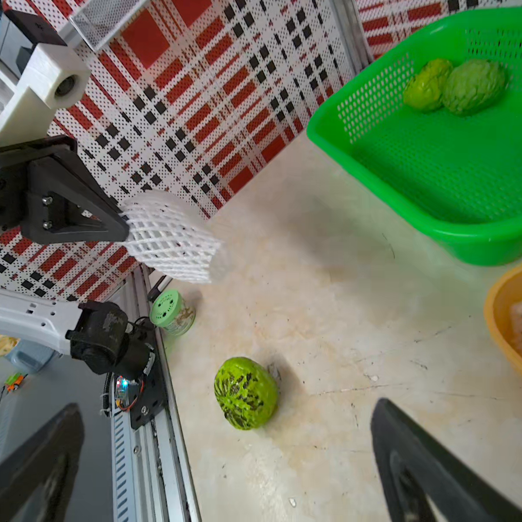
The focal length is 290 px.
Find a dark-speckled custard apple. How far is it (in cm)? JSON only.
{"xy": [245, 385], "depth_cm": 32.6}
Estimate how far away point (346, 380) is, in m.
0.327
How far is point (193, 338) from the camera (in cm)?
50.9
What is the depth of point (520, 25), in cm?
34.8
